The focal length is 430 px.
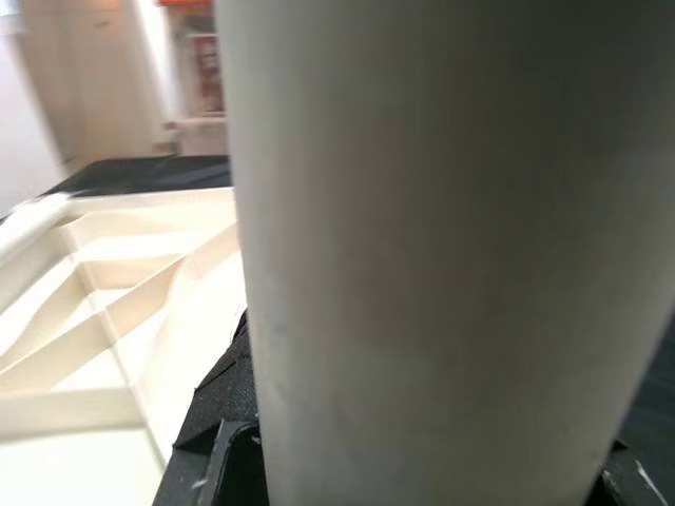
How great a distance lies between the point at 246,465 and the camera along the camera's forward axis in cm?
6.1

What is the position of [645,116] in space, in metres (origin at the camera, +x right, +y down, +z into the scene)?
(0.028, -0.012, 0.039)

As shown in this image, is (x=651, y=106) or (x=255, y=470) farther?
(x=255, y=470)

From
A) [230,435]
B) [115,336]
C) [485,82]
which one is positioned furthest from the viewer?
[115,336]

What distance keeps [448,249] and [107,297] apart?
13.64 inches

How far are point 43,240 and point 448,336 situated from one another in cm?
42.0

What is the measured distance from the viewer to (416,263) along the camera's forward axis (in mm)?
44

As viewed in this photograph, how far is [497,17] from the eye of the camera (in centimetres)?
3.5

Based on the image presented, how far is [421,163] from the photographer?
0.04m

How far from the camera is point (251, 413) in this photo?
62 millimetres

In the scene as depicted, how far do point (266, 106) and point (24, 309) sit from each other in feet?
1.09

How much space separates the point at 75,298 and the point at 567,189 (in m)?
0.36

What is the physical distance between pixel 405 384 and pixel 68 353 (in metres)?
0.28

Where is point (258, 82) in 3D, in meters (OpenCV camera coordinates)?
(-0.008, -0.018, 0.044)

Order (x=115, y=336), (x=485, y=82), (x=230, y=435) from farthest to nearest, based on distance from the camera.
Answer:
(x=115, y=336) > (x=230, y=435) > (x=485, y=82)

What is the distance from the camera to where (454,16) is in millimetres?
36

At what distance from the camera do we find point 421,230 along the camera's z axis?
0.141 ft

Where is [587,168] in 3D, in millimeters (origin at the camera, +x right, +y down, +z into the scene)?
(23, -8, 40)

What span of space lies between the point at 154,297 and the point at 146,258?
0.05 m

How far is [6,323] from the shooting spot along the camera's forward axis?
28.4 centimetres

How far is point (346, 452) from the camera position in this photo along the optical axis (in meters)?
0.06
